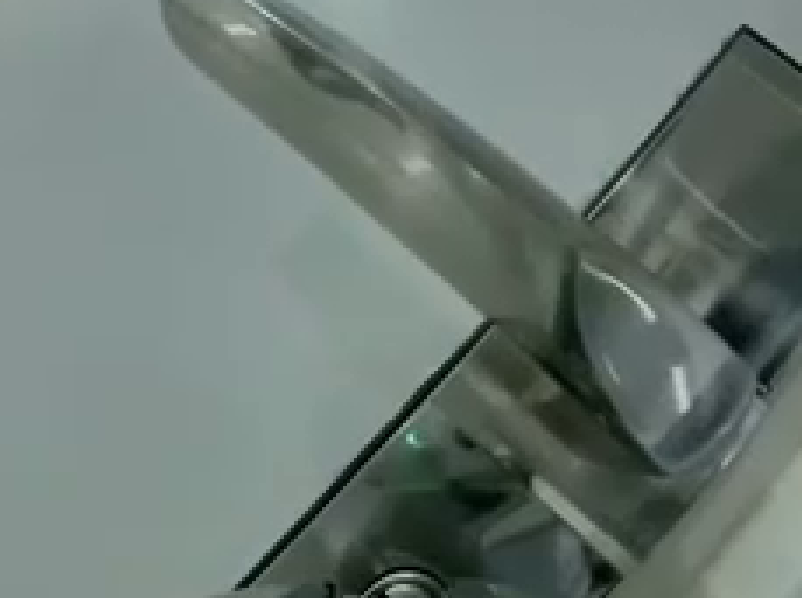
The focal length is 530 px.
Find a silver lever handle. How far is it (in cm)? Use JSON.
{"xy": [600, 323], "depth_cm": 6.9}
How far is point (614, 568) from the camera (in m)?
0.112
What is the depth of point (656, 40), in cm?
14.7
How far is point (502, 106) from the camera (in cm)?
15.0
